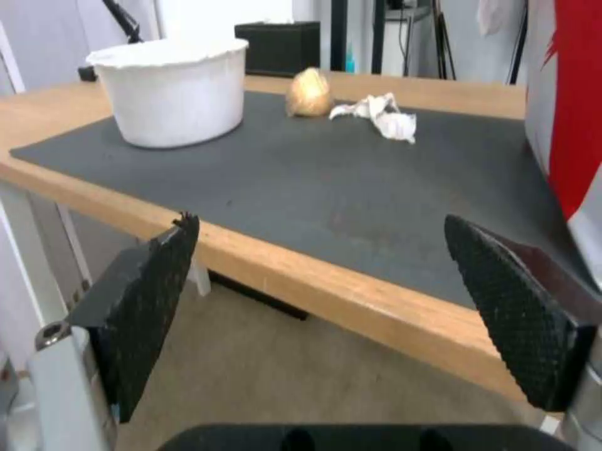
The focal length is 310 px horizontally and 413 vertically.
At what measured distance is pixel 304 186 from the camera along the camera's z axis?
34.3 centimetres

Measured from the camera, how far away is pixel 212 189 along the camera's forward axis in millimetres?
347

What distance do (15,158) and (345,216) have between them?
515mm

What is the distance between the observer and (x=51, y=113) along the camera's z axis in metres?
0.63

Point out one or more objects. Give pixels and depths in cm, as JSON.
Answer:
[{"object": "bowl", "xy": [173, 88], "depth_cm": 39.0}, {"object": "mat", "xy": [327, 187], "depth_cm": 33.9}]

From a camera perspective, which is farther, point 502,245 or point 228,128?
point 228,128

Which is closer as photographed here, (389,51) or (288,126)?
(288,126)

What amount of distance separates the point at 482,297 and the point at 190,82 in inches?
15.36

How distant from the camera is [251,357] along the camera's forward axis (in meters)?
1.13

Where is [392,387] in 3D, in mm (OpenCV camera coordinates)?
(309, 420, 1044)

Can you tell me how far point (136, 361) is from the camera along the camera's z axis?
0.262ft

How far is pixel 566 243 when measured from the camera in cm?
25.2

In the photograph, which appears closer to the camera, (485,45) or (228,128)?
(228,128)

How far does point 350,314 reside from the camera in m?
0.23

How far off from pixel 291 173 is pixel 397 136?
169mm

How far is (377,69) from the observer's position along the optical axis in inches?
56.74

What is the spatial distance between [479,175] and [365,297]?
21.7cm

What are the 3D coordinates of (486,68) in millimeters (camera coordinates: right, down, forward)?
(1489, -951, 2450)
